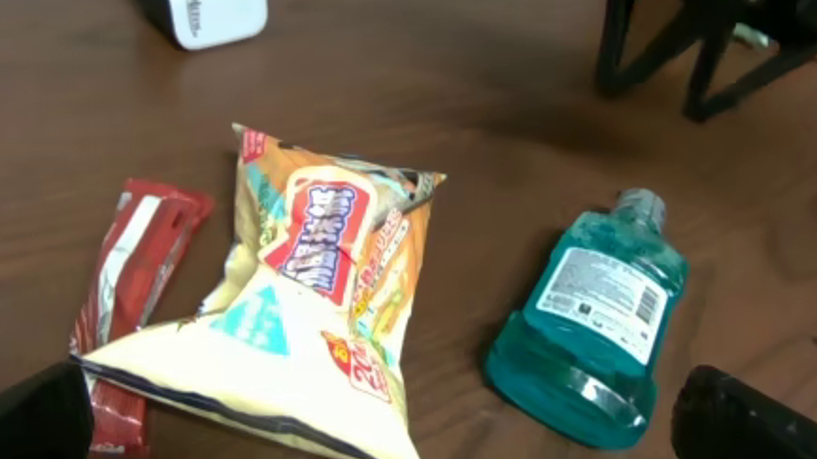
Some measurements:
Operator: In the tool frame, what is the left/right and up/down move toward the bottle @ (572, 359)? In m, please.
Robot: Move the gripper 0.086m to the right and 0.115m down.
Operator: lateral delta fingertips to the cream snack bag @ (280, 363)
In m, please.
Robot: It's 0.037m to the left.
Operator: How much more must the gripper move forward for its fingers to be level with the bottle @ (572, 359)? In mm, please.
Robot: Roughly 135mm.
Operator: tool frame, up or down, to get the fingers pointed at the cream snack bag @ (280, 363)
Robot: Move down.
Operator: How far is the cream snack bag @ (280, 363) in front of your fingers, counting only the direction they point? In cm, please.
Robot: It's 11.3cm.
